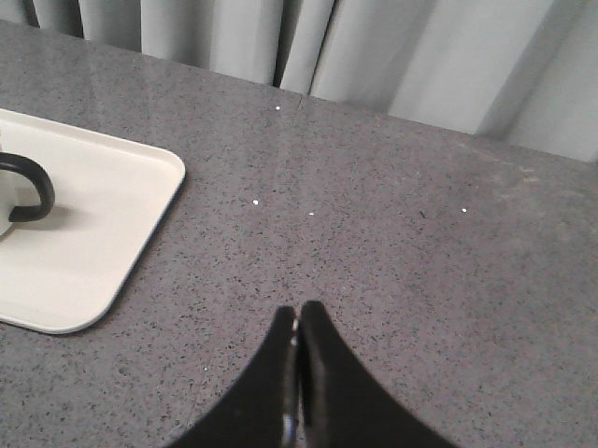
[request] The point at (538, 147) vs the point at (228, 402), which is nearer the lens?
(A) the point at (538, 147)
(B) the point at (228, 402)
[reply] B
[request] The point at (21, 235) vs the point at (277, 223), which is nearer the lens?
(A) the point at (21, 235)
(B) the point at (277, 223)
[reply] A
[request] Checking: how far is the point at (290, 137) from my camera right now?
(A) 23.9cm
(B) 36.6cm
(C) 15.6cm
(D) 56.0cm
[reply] D
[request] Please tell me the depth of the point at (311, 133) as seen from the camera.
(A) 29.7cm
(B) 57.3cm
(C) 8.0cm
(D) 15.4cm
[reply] B
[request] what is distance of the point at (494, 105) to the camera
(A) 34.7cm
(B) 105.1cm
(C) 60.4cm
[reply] C
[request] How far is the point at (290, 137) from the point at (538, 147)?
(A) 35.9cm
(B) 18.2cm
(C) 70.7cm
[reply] A
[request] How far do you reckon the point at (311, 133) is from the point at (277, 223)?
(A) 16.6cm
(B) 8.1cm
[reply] A
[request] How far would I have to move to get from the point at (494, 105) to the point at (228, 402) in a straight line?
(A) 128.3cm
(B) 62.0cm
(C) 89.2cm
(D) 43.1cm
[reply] B
